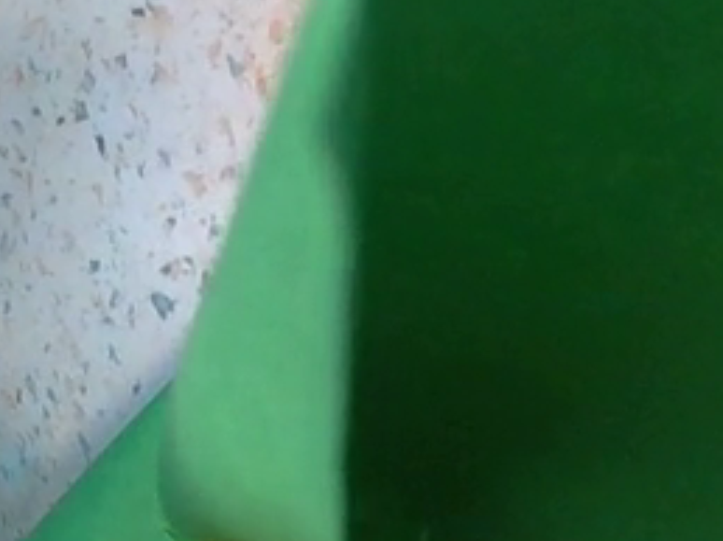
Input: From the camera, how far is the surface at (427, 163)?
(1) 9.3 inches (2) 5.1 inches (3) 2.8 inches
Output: 3
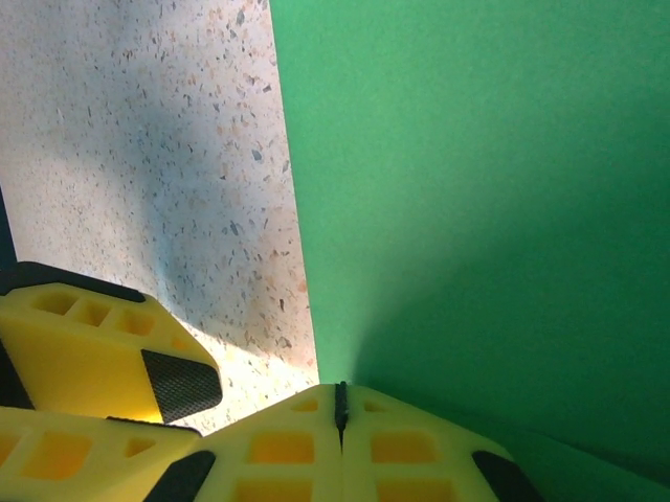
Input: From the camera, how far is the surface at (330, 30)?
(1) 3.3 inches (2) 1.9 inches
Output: 1
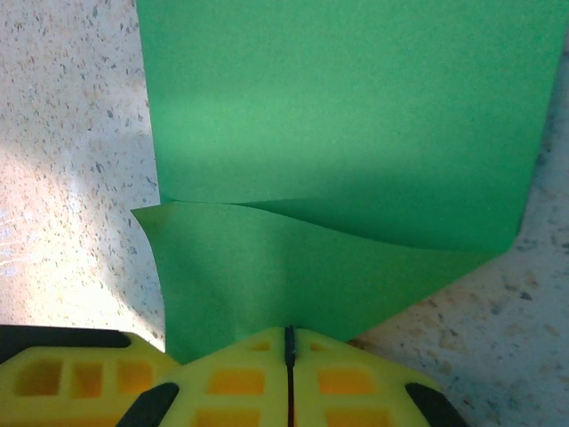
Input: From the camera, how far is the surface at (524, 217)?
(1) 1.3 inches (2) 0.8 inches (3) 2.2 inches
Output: 3
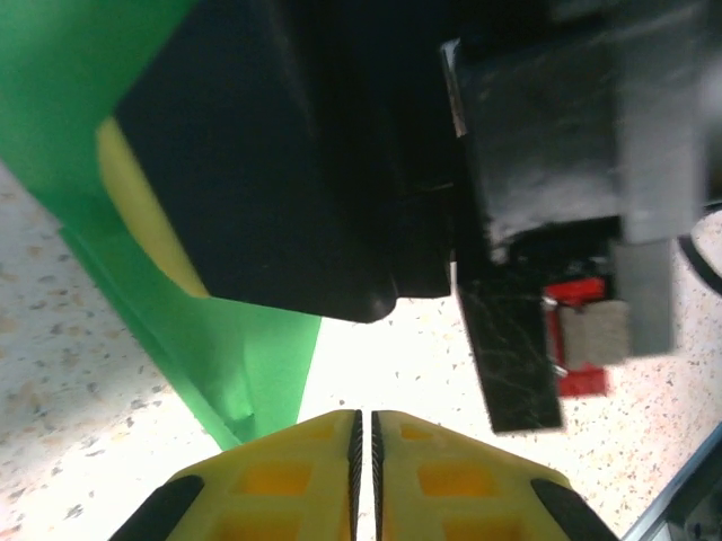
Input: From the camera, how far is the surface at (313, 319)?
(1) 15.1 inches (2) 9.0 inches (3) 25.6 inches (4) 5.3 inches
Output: 4
